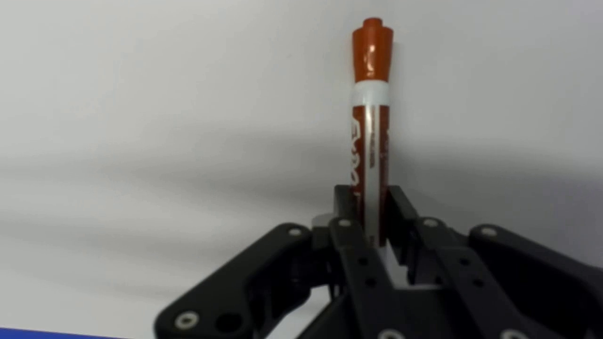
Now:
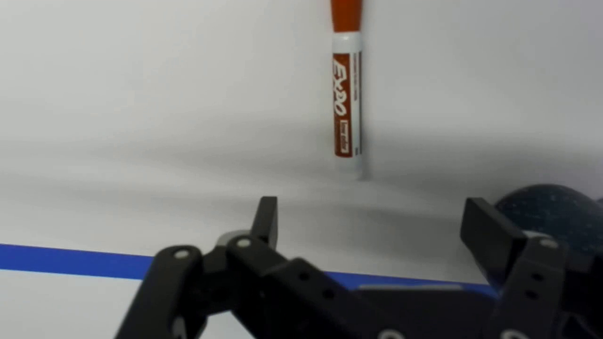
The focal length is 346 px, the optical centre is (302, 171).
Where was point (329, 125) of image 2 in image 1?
hidden
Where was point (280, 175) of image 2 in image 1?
hidden
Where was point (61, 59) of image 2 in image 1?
[22, 107]
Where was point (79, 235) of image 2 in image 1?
[32, 314]
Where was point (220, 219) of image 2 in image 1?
hidden
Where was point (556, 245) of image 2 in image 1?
on the gripper
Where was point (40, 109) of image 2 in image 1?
out of view
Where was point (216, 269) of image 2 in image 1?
on the gripper
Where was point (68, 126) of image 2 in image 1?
[26, 187]
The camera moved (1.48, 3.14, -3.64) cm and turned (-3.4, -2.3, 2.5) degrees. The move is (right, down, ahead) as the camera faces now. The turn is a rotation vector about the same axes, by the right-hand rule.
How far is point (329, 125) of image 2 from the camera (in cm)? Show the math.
In image 1: hidden, so can't triangulate
Estimated depth ≈ 22.6 cm
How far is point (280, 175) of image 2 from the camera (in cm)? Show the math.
In image 1: hidden, so can't triangulate
Estimated depth ≈ 23.9 cm
